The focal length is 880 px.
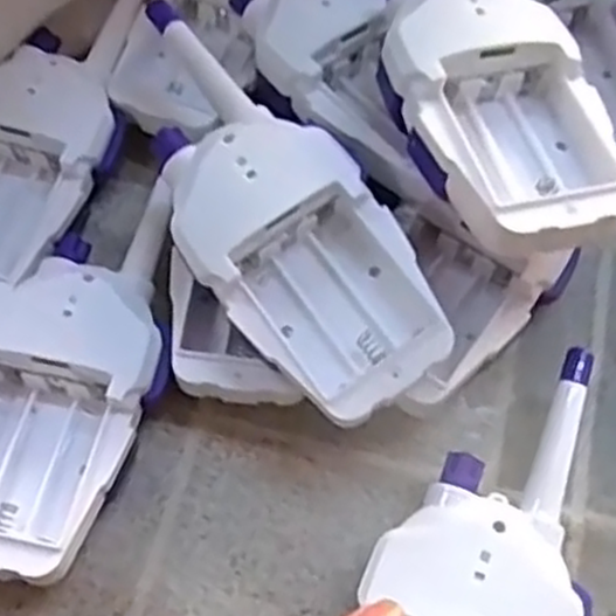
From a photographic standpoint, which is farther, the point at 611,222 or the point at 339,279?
the point at 339,279

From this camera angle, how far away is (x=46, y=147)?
0.329m

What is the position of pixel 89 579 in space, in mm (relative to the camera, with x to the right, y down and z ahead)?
(-72, 90, 292)

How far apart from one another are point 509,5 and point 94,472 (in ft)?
0.674

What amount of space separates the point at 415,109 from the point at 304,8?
75mm

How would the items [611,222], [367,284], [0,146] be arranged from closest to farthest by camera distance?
[611,222], [367,284], [0,146]

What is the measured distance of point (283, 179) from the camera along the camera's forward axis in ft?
0.936

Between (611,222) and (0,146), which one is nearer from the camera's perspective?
(611,222)

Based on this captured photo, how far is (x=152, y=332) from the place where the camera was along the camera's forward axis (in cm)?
30.1

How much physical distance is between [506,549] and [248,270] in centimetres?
12.0

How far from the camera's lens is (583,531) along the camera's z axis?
0.999 ft

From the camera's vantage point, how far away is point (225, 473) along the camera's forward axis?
310mm

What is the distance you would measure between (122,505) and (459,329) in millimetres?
135

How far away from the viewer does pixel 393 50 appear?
0.287m

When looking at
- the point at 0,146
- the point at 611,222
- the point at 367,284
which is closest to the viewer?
the point at 611,222

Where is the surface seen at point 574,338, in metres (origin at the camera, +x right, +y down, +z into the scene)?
(0.101, 0.011, 0.335)

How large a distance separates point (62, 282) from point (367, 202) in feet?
0.360

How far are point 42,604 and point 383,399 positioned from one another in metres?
0.131

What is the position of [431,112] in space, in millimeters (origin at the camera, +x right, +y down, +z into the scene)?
(39, -62, 278)

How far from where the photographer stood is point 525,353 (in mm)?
332

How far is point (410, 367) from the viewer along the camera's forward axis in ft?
0.907

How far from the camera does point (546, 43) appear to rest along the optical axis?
11.34 inches
